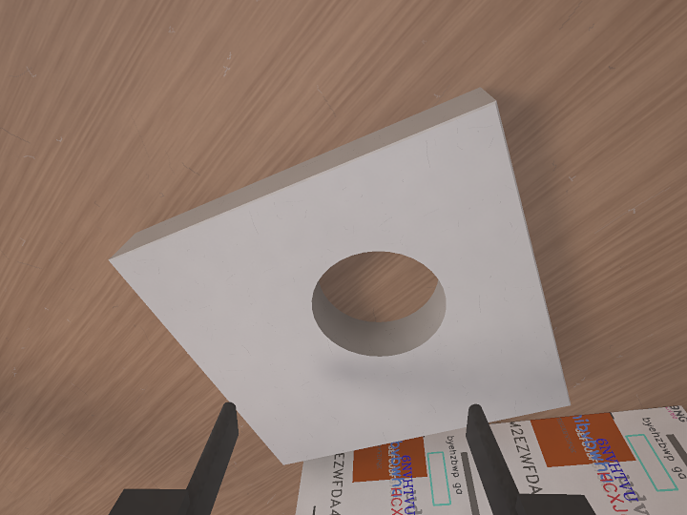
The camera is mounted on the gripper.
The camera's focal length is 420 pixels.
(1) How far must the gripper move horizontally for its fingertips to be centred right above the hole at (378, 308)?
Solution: About 23 mm
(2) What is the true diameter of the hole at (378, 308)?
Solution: About 43 mm
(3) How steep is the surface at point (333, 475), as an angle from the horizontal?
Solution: About 90°
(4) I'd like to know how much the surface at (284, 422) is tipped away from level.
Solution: About 0°
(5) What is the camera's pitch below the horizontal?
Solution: About 58°
